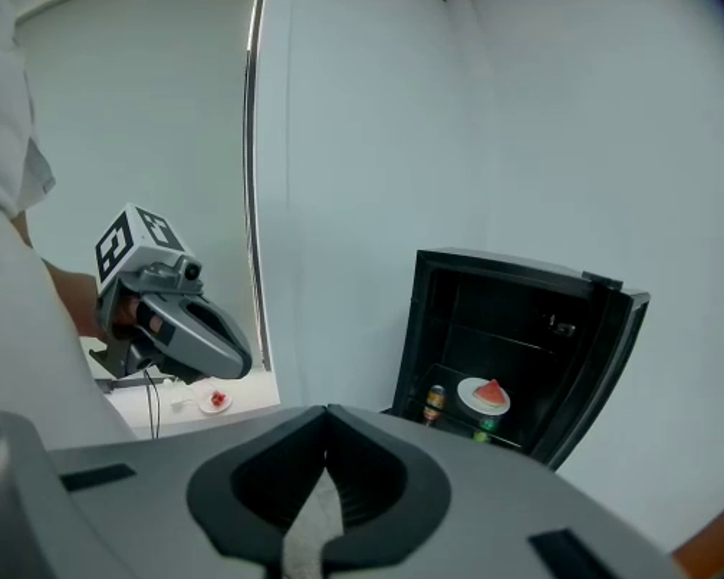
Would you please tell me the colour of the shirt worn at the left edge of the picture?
White
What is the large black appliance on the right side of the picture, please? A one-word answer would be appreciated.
Fridge
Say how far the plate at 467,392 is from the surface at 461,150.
approximately 41.5 in
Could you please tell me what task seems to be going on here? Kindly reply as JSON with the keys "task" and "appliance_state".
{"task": "putting food into or taking it out of a mini fridge with hand-held grippers", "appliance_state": "open"}
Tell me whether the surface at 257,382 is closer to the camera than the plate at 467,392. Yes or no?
no
